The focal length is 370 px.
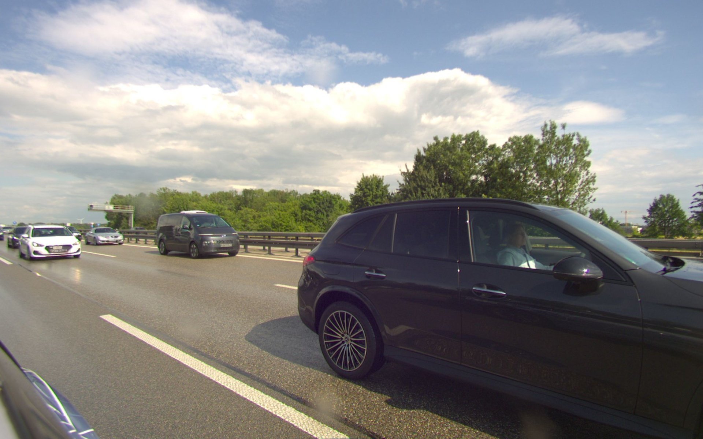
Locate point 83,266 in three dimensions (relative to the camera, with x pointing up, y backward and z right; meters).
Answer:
(-1.70, -13.28, -9.55)

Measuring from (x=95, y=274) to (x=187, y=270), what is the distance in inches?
102

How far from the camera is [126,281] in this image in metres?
9.44

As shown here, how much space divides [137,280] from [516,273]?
30.7 ft

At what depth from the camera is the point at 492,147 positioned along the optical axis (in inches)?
1536

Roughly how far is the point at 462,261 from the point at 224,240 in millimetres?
14010

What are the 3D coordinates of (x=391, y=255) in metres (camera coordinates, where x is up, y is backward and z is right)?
(-0.38, -3.84, 0.48)

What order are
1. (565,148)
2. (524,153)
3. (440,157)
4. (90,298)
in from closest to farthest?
(90,298) < (565,148) < (524,153) < (440,157)

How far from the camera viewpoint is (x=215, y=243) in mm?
15720

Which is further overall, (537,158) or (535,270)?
(537,158)

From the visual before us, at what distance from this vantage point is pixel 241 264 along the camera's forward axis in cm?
1326

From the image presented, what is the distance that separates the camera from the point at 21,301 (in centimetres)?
711

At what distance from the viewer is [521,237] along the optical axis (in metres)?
2.62

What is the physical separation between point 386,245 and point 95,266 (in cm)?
1331

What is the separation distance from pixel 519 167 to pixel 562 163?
8.25 m

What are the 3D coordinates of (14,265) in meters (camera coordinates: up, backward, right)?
(-1.74, -13.82, -12.55)

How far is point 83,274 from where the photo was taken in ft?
36.1

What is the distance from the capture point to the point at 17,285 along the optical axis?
29.8 feet

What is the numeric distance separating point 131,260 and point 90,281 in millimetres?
6140

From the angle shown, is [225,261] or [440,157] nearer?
[225,261]

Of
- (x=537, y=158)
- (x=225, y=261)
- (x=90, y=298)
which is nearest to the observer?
(x=90, y=298)

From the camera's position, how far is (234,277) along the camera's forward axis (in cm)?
998

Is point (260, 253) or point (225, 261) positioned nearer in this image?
point (225, 261)
